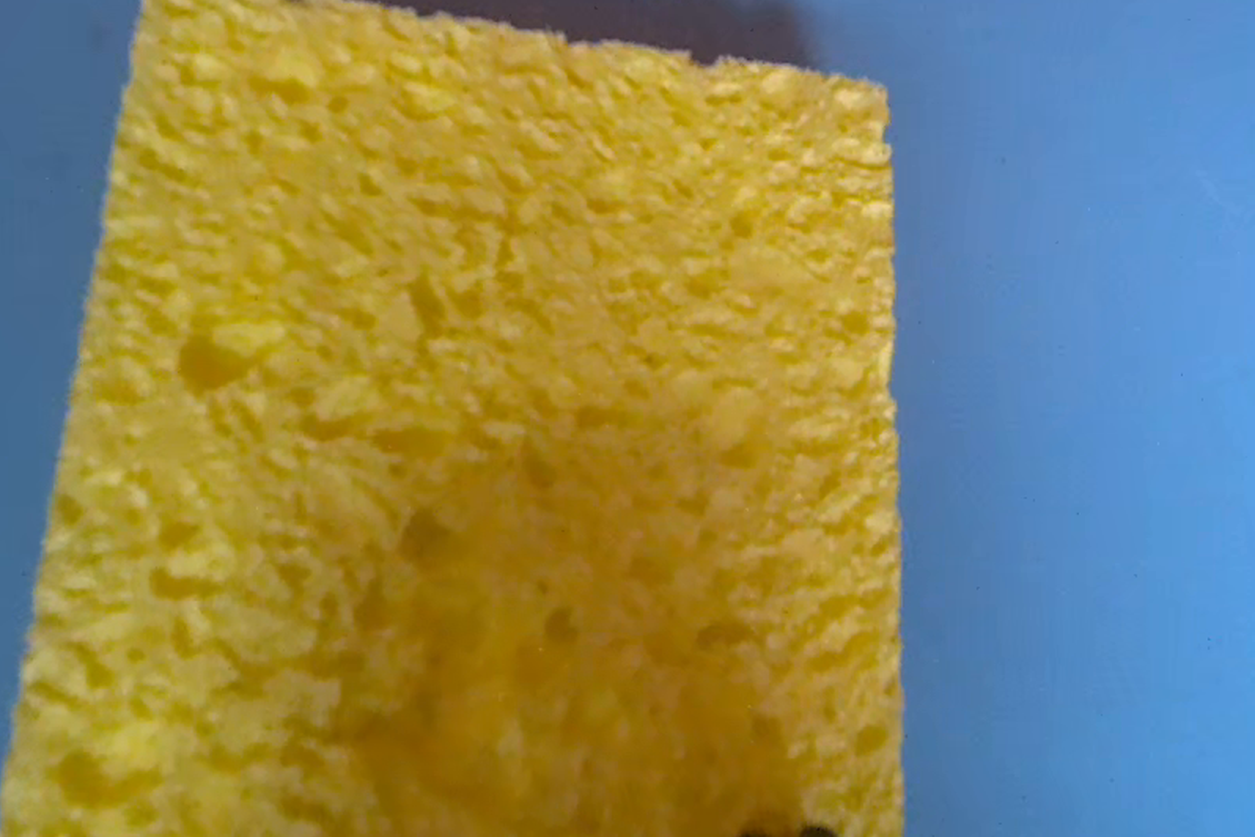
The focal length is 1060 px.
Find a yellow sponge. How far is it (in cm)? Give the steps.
Pixel: (461, 494)
Endpoints: (35, 600), (901, 741)
Apparent size = sqrt((901 - 35)^2 + (741 - 600)^2) = 877 px
Real size: about 7.3 cm
Distance = focal length * real size / apparent size = 1060 * 7.3 / 877 = 8.8 cm
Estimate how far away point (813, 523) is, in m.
0.10
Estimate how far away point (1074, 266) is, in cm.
13.9
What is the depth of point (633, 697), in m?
0.09
